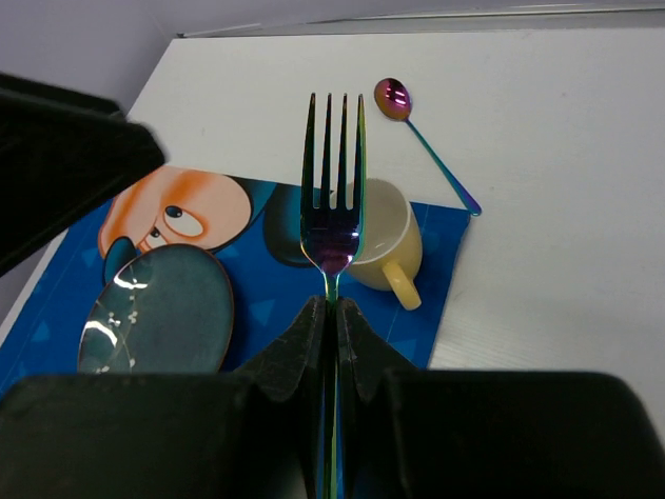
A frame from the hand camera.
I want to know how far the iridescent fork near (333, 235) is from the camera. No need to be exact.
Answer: 148mm.
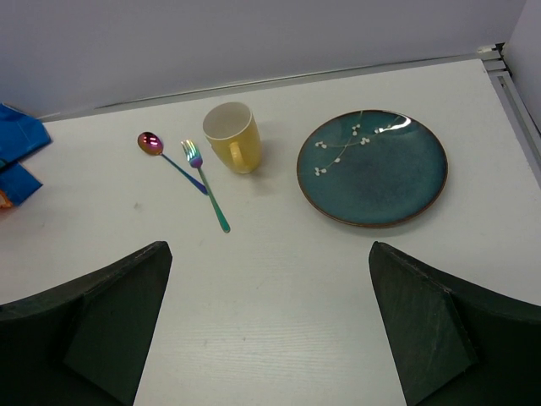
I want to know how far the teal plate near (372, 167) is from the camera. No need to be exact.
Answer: 507mm.
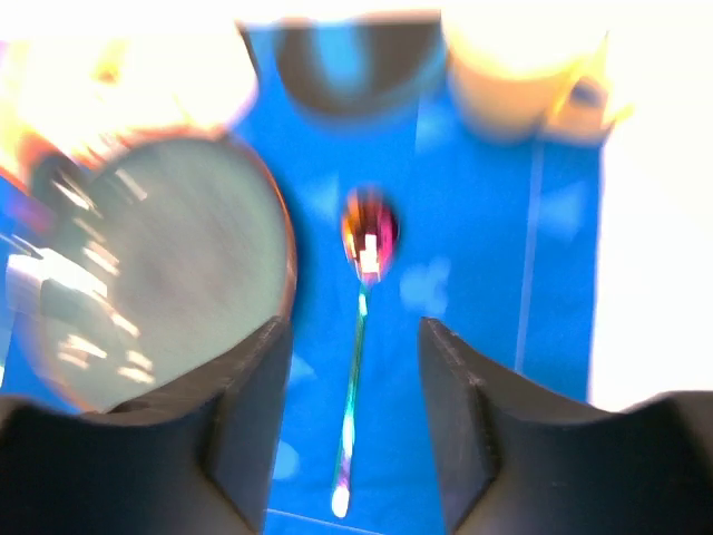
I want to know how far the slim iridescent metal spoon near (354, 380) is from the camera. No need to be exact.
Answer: 280mm.
